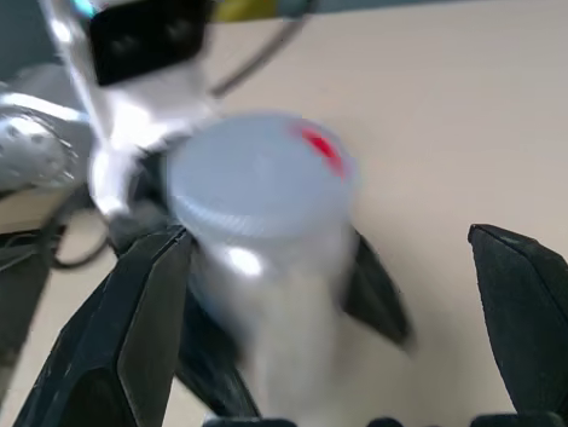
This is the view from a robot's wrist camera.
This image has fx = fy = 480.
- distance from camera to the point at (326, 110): 0.483 m
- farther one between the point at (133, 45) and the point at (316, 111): the point at (316, 111)
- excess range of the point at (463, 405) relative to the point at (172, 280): 0.131 m
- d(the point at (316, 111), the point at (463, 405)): 0.322 m
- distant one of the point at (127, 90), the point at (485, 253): the point at (127, 90)
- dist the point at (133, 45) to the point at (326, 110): 0.342 m
